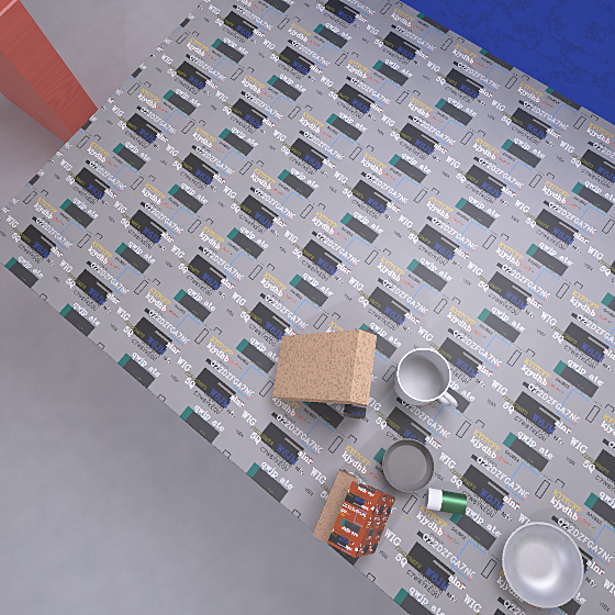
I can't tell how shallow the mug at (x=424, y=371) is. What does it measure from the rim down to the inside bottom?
8 centimetres
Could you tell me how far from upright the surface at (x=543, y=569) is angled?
90°
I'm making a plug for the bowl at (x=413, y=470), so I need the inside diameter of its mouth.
8 centimetres
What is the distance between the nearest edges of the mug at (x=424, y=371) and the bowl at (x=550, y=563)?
21 centimetres
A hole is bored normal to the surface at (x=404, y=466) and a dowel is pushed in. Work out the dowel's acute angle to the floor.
90°
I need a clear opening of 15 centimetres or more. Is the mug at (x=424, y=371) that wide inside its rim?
no
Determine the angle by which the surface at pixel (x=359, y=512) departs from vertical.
73°
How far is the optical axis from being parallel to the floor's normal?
15°
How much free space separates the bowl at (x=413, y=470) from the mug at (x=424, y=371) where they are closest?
6 centimetres
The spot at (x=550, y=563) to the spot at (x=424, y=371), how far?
36 centimetres
